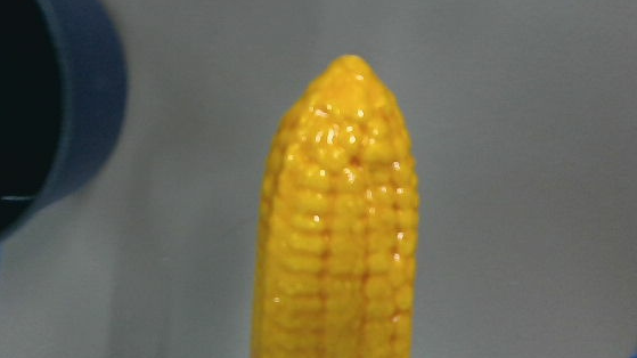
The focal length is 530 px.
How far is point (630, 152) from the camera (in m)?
0.295
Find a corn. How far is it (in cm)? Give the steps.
Location: (341, 229)
Edge pixels: (258, 220), (418, 228)
Size in pixels = √((418 - 258)² + (228 - 220)²) = 160 px
Real size ≈ 3.7 cm
Distance = focal length · real size / size in pixels = 530 · 3.7 / 160 = 12.3 cm
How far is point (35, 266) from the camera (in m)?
0.349
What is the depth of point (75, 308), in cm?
34.9
